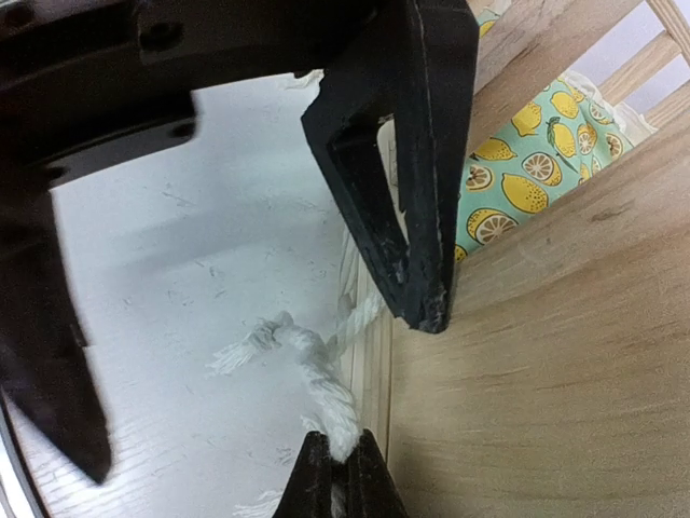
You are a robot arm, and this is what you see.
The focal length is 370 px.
1. The wood panel near (539,356) — depth? Measure in cm. Tell me briefly.
The distance from the camera to the wood panel near (539,356) is 6.1 cm.
2. The spot at pixel (330,318) — depth? Measure in cm. Tell me briefly.
The distance from the camera to the spot at pixel (330,318) is 24.5 cm.
3. The spot at pixel (607,138) — depth? Measure in cm. Tell me briefly.
The distance from the camera to the spot at pixel (607,138) is 19.8 cm.
4. The spot at pixel (244,336) — depth? Measure in cm. Tell me briefly.
The distance from the camera to the spot at pixel (244,336) is 21.5 cm.
5. The spot at pixel (27,175) — depth? Measure in cm. Tell me briefly.
The distance from the camera to the spot at pixel (27,175) is 7.1 cm.
6. The spot at pixel (298,391) — depth? Measure in cm. Tell me briefly.
The distance from the camera to the spot at pixel (298,391) is 21.5 cm.
7. Range to the spot at pixel (424,26)? Measure in cm. Tell me briefly.
Relative to the camera, the spot at pixel (424,26) sits at a depth of 6.4 cm.
